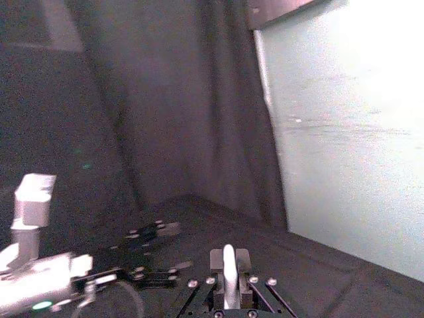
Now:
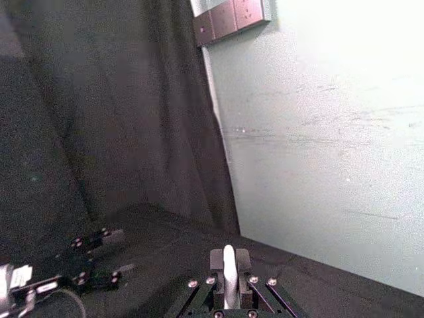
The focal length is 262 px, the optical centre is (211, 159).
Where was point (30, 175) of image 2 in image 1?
[82, 162]
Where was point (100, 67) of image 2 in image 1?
[150, 56]
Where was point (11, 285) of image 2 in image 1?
[71, 274]
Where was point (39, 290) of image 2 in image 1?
[98, 281]
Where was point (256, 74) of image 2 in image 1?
[316, 57]
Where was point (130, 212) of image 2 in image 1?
[178, 203]
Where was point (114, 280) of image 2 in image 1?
[172, 278]
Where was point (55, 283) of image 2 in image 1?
[113, 276]
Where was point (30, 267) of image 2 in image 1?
[90, 258]
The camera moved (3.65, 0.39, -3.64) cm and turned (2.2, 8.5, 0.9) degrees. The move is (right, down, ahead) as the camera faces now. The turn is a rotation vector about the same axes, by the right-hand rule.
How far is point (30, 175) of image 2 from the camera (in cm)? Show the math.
In image 1: (82, 162)
Lens distortion: small
With the camera's turn undone = (82, 162) rotated by (-2.2, -8.5, -0.9) degrees = (29, 175)
Shift in x = 29 - 30 = -1 px, too small to triangulate
Depth by eye ≈ 70.3 cm
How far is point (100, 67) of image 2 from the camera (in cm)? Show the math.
In image 1: (150, 56)
Lens distortion: small
With the camera's turn undone = (150, 56) rotated by (-2.2, -8.5, -0.9) degrees = (107, 64)
Shift in x = 107 - 100 = 7 px, too small to triangulate
Depth by eye ≈ 77.1 cm
